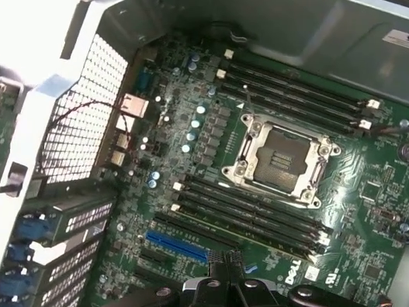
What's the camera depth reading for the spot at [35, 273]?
Estimated at 21.1 centimeters.
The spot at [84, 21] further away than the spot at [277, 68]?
no
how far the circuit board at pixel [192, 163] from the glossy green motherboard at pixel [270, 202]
That's roughly 8.8 centimeters.
